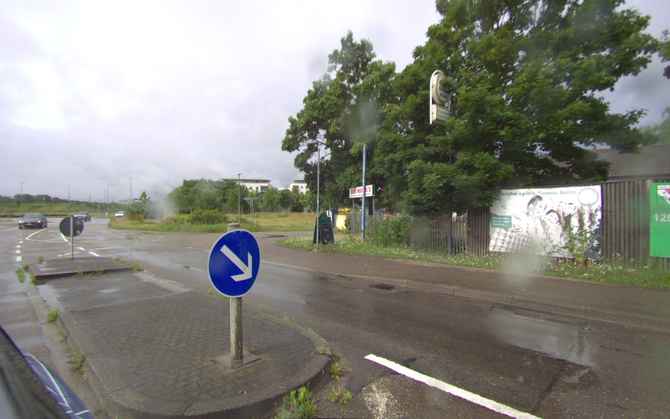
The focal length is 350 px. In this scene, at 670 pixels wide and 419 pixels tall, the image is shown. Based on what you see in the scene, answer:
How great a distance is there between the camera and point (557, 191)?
855 cm

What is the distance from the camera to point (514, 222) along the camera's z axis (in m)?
9.28

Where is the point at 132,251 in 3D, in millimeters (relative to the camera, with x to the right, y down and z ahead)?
(-8253, 1744, 14593)

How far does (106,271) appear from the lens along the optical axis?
863 centimetres

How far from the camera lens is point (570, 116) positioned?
8.10m

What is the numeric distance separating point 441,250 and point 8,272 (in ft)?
42.5

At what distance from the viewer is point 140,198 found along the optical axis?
7021cm

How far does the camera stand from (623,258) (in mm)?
7529

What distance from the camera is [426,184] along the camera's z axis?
927cm

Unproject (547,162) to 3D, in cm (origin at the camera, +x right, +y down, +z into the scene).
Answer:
(651, -132, 1043)

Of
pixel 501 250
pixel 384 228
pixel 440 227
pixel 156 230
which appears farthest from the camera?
pixel 156 230

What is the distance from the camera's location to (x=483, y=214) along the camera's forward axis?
9.90 m

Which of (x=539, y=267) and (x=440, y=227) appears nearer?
(x=539, y=267)

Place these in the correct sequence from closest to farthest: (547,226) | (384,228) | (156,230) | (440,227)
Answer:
(547,226), (440,227), (384,228), (156,230)

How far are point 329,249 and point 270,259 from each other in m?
2.04

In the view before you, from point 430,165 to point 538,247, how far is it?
11.2ft

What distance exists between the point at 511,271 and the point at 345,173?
11719mm

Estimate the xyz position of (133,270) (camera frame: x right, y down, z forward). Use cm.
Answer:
(-511, 157, 904)

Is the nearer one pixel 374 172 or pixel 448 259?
pixel 448 259

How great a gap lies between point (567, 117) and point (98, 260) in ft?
43.0

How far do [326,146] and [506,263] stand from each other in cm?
1330

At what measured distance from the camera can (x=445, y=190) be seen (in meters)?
9.52

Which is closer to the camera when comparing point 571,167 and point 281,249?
point 571,167
